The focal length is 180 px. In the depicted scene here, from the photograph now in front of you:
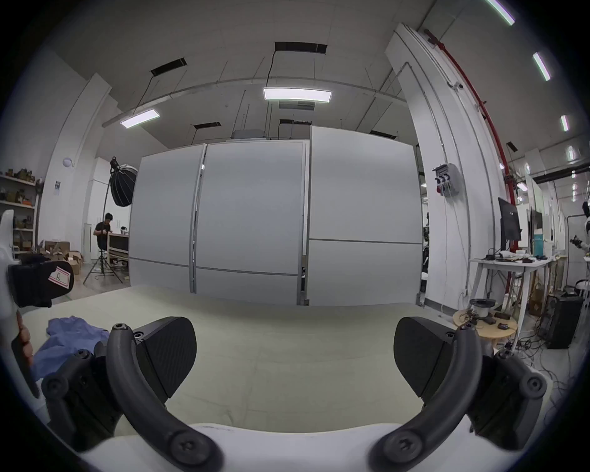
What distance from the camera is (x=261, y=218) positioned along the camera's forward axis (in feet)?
4.915

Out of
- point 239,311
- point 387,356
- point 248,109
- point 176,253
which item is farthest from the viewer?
point 248,109

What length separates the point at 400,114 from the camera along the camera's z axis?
460.1 cm

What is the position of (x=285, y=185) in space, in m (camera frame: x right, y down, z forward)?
(-0.087, -0.443, 1.516)

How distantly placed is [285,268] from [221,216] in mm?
732

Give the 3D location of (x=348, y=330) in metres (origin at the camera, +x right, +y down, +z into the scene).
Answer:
(0.245, 0.432, 0.713)

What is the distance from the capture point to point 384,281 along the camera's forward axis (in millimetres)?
1478

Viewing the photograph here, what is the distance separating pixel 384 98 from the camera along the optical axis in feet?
10.268

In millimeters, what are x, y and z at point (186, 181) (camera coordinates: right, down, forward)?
(-1068, -540, 1494)

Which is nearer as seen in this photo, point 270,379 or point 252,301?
point 270,379

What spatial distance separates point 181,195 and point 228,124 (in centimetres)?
644.4

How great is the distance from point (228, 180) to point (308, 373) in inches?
61.65

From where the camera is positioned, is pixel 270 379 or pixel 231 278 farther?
pixel 231 278

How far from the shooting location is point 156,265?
1.448m

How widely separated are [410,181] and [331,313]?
154.4cm

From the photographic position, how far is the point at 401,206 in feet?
4.996

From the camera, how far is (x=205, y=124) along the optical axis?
19.079ft

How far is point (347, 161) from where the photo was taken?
1.530m

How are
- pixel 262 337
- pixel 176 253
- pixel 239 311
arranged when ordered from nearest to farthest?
pixel 262 337 → pixel 239 311 → pixel 176 253

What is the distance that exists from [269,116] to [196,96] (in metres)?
2.831

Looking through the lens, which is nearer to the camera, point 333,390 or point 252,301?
point 333,390

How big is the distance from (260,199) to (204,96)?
5806 millimetres

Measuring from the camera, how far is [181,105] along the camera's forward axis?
4417 millimetres
